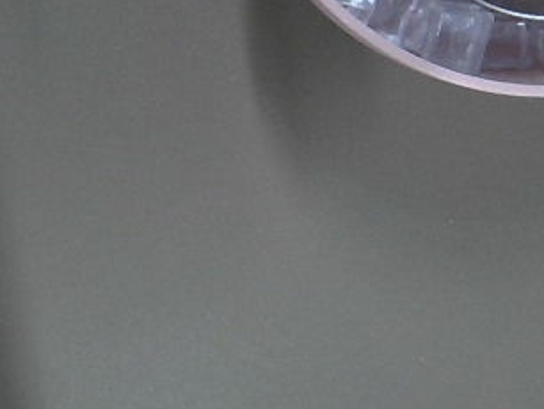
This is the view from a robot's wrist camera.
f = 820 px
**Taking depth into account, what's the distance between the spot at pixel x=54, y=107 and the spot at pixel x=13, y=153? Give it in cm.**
Approximately 2.6 centimeters.

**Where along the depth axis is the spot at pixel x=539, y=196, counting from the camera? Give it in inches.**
The camera is 14.5 inches from the spot at pixel x=539, y=196.

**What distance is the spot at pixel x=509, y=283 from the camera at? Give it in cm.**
Looks like 37.0 centimeters.

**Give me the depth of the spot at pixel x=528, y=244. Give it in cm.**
About 37.0 centimeters.

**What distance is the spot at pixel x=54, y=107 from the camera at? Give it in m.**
0.340 meters.

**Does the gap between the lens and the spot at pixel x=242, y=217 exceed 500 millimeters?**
no

